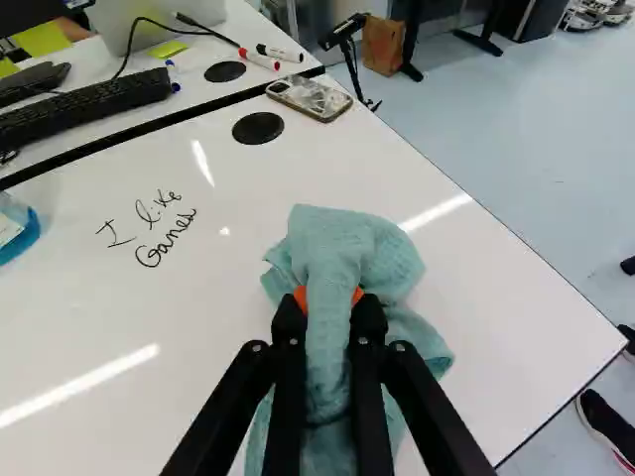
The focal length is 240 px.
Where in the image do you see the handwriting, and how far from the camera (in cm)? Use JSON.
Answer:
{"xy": [156, 210], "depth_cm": 32.2}

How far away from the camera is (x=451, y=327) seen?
0.230 metres

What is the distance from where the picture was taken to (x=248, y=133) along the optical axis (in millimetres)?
397

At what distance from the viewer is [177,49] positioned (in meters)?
0.567

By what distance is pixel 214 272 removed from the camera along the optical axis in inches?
10.68

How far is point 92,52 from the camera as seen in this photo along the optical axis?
1.989 feet

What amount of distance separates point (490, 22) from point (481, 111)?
1.123 metres

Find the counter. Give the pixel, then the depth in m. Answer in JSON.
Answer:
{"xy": [496, 327], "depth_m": 0.228}

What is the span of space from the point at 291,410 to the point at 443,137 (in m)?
1.847

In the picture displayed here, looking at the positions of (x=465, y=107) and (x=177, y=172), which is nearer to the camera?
(x=177, y=172)

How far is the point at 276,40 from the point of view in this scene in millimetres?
573

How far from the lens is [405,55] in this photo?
1898 mm

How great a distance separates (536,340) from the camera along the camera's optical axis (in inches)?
8.65

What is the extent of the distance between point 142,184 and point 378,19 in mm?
2231

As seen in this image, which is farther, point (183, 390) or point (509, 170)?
point (509, 170)

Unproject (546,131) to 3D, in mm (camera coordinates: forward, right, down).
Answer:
(1549, 1471, -771)

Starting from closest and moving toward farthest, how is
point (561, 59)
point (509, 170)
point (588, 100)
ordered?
point (509, 170)
point (588, 100)
point (561, 59)

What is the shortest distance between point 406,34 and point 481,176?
1.351 meters

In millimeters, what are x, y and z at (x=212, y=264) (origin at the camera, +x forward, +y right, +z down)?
(277, -133, 21)
